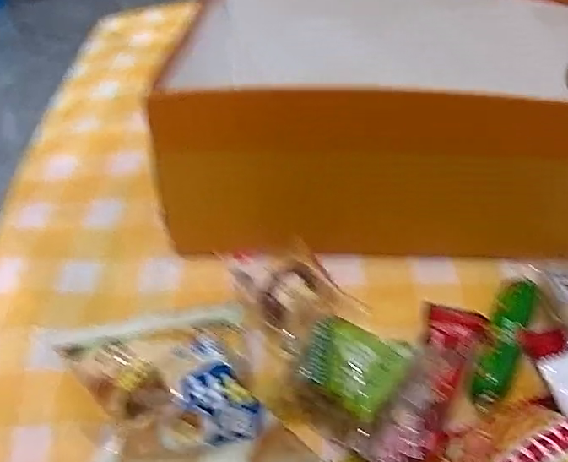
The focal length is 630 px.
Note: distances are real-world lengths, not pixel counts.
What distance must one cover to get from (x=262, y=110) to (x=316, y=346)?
0.402 ft

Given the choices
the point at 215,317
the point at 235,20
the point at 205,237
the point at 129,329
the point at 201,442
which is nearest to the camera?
the point at 201,442

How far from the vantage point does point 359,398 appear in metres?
0.261

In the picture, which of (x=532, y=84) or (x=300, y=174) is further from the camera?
(x=532, y=84)

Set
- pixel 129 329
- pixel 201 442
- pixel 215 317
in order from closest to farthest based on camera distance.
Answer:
pixel 201 442 < pixel 129 329 < pixel 215 317

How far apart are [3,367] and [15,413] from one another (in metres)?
0.034

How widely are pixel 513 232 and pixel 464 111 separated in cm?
8.9

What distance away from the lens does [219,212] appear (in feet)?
1.190

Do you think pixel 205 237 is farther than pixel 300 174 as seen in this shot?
Yes

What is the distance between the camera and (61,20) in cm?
196.5

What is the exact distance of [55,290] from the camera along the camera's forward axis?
376 millimetres

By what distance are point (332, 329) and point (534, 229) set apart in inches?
5.76

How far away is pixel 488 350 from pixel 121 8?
78.28 inches

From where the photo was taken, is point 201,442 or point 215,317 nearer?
point 201,442

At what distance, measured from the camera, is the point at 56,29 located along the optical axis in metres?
1.901

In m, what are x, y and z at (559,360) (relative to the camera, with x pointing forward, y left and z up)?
(0.264, -0.125, -0.057)

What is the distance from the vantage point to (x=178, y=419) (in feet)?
0.764

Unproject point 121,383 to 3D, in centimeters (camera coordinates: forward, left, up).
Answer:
(24.3, 6.7, -5.7)

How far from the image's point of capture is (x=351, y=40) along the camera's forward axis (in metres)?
0.474

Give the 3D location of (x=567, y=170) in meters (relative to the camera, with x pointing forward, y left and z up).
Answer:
(0.319, -0.151, 0.038)

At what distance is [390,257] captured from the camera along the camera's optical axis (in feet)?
1.231

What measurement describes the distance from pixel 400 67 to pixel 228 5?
0.475ft

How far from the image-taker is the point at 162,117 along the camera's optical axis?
327 mm
